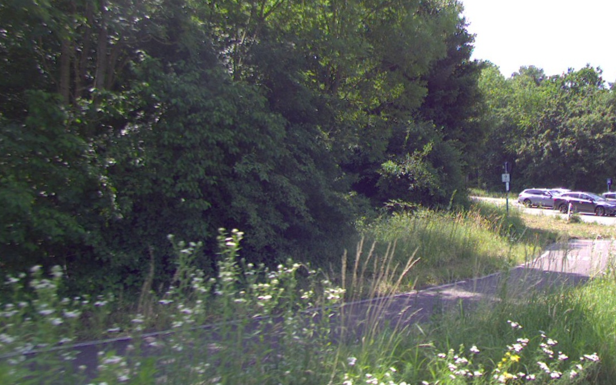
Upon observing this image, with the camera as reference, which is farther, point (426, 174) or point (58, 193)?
point (426, 174)

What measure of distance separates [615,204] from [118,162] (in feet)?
113

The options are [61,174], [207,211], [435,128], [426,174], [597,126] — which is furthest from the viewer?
[597,126]

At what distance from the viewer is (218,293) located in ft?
28.6

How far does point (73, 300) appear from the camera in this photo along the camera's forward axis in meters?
7.99

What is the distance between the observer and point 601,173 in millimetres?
58238

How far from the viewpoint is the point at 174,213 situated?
880 cm

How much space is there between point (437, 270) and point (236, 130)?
5135 mm

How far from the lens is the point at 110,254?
27.2 feet

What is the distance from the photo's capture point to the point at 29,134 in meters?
8.30

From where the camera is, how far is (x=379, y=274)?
10.6 m

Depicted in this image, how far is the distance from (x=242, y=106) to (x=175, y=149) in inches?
48.0

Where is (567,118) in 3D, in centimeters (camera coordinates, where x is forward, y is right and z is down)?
(6184, 3010, -830)

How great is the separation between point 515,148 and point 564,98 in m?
8.42

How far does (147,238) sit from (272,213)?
221 centimetres

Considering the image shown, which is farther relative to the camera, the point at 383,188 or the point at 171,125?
the point at 383,188

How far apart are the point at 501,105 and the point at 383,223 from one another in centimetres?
5714

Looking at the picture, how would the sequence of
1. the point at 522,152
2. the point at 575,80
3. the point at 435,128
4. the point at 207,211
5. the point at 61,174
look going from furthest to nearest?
the point at 575,80 > the point at 522,152 > the point at 435,128 > the point at 207,211 > the point at 61,174

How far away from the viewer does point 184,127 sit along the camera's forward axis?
327 inches

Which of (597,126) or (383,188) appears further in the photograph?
(597,126)

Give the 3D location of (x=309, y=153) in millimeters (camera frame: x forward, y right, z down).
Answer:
(11229, 64, -740)

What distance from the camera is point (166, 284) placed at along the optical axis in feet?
28.9

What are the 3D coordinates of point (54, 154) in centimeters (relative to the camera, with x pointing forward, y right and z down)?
(782, -333, -48)
